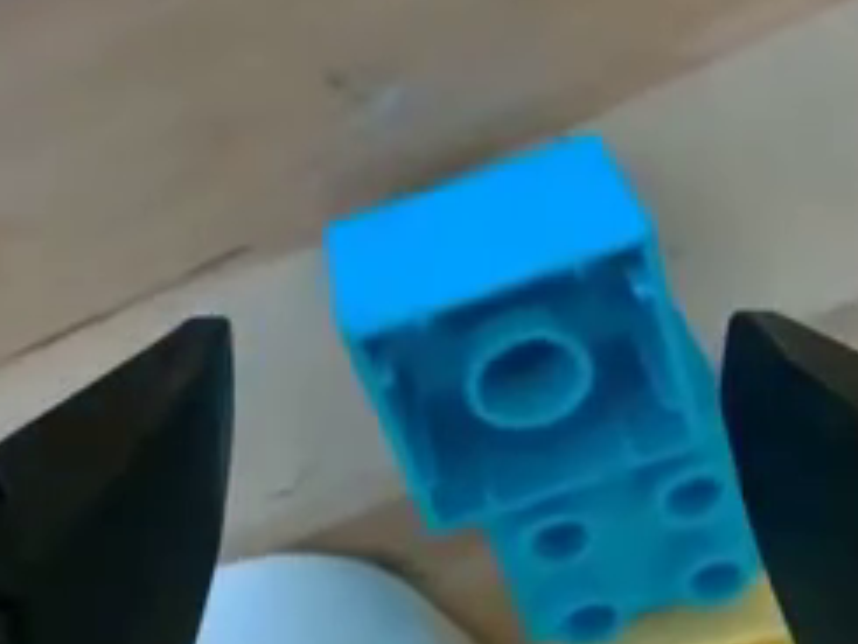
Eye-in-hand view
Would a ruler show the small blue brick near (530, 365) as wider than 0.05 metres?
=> No
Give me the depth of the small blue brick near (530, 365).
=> 121 millimetres
